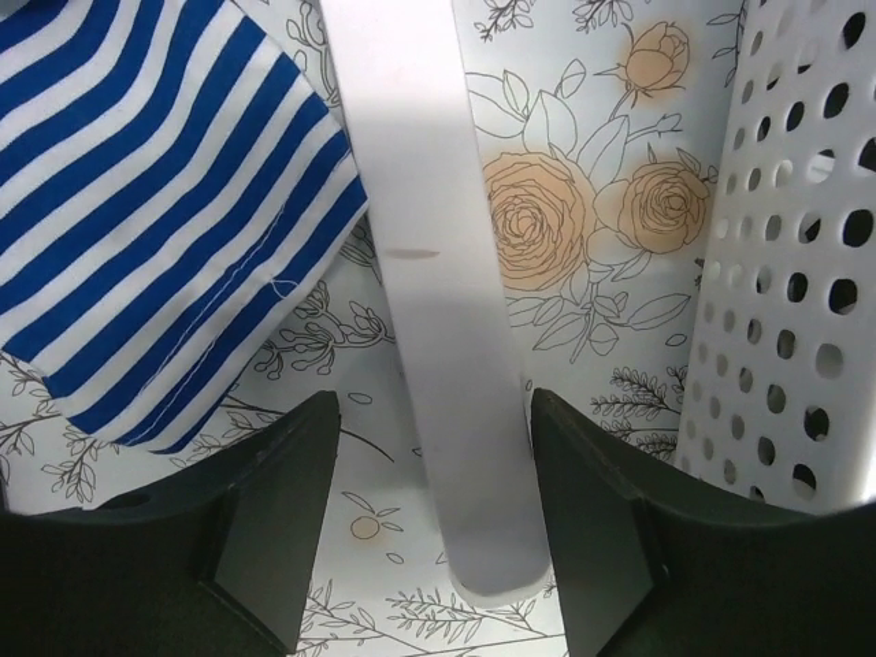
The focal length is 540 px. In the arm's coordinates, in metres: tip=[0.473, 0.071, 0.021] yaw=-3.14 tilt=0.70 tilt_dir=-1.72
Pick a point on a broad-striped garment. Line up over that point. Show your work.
Broad-striped garment: pixel (181, 190)
Where the gripper would land: (433, 403)
Gap right in the image: about -0.059 m
Gap up in the image: about 0.056 m
Image right, in the arm's axes = (cos(yaw), sin(yaw)) = (cos(-3.14), sin(-3.14)) = (-1.000, -0.002)
Image up, in the arm's axes = (-sin(yaw), cos(yaw)) = (0.002, -1.000)
Move = gap right * image right + gap up * image up = -0.059 * (-1.000, -0.002) + 0.056 * (0.002, -1.000) = (0.059, -0.056) m
New position = tip + move = (0.473, 0.071) + (0.059, -0.056) = (0.532, 0.015) m
Length of the move = sqrt(0.059^2 + (-0.056)^2) = 0.081 m
Lined up before moving (within 0.02 m)? 0.081 >= 0.02, so no
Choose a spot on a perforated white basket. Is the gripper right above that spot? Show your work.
Perforated white basket: pixel (780, 400)
Where the gripper would land: (433, 403)
Gap right in the image: about 0.065 m
Gap up in the image: about 0.014 m
Image right, in the arm's axes = (cos(yaw), sin(yaw)) = (cos(-3.14), sin(-3.14)) = (-1.000, -0.002)
Image up, in the arm's axes = (-sin(yaw), cos(yaw)) = (0.002, -1.000)
Move = gap right * image right + gap up * image up = 0.065 * (-1.000, -0.002) + 0.014 * (0.002, -1.000) = (-0.065, -0.014) m
New position = tip + move = (0.473, 0.071) + (-0.065, -0.014) = (0.408, 0.057) m
Length of the move = sqrt((-0.065)^2 + (-0.014)^2) = 0.066 m
Lined up (within 0.02 m)? 0.066 >= 0.02, so no
